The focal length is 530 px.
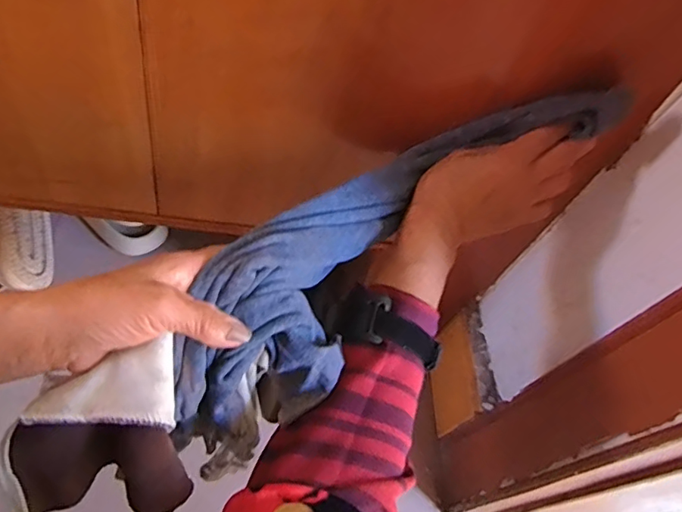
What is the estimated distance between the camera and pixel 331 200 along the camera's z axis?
379mm

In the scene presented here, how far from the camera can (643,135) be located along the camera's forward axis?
1.442ft

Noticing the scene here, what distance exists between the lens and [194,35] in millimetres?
345

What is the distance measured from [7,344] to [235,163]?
23.7 centimetres

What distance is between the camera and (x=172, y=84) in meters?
0.38

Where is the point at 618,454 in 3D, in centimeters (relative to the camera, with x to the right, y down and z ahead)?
(21.0, 15.1, 41.6)

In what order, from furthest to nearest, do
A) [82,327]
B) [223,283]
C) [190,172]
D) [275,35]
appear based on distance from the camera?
1. [190,172]
2. [275,35]
3. [223,283]
4. [82,327]

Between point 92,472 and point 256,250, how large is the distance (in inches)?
6.83

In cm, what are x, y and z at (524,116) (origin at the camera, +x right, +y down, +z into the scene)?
(13.6, -10.4, 40.3)

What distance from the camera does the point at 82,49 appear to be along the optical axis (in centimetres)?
34.8

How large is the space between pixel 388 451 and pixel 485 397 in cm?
33.5

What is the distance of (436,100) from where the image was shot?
0.40m

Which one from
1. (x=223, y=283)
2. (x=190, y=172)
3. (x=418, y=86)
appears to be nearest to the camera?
(x=223, y=283)

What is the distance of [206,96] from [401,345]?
22.8 centimetres

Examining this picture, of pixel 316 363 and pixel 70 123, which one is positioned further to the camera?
pixel 70 123

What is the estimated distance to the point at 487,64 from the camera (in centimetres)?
37.8

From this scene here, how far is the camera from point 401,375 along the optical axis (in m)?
0.35

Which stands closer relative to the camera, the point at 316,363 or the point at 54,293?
the point at 54,293

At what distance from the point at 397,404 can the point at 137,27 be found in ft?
0.97

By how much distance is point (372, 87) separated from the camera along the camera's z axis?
392 mm

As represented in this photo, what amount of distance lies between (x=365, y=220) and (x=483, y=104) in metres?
0.12

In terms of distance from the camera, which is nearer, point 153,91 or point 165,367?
point 165,367

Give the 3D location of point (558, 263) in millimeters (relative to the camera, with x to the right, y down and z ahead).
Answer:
(211, 8, 529)
